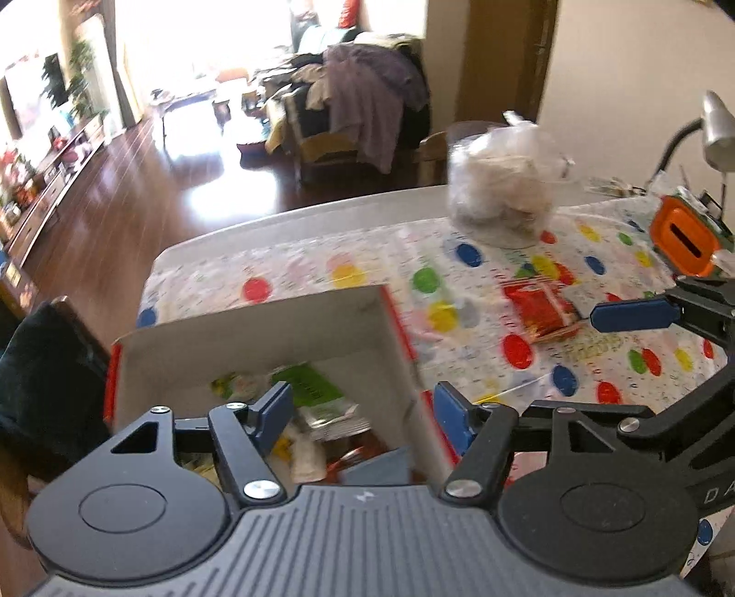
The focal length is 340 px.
Q: what depth is the spot at pixel (316, 407) at
Answer in m. Round it.
A: 0.29 meters
Q: Report the depth value at the spot at pixel (116, 426). Answer in m. Round it.
A: 0.23 meters
Q: Depth reading at the spot at pixel (260, 105), in m? Round it.
A: 2.46 meters
Q: Give me the range from the camera to the spot at pixel (409, 380). Answer in m. Round it.
A: 0.29 meters
